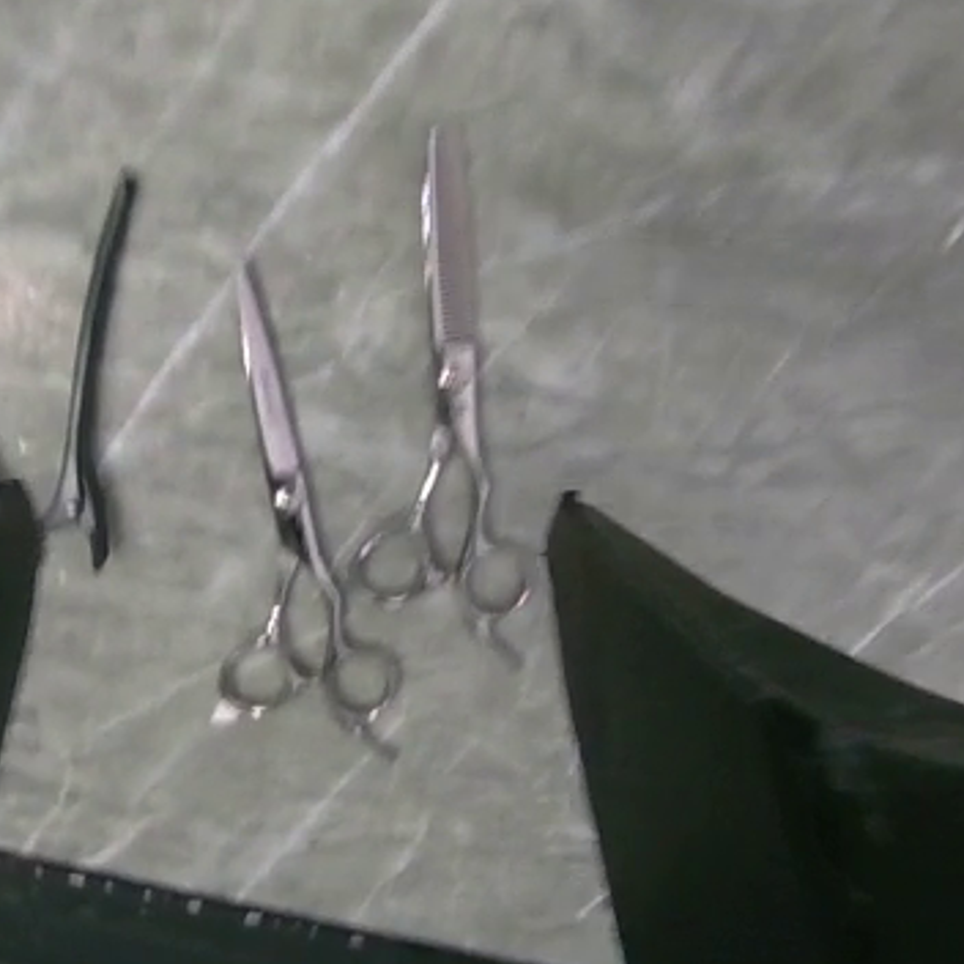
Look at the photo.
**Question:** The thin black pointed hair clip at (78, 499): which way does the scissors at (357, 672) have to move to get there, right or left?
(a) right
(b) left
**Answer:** b

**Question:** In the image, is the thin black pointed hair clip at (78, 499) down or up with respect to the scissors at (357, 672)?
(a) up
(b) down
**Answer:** a

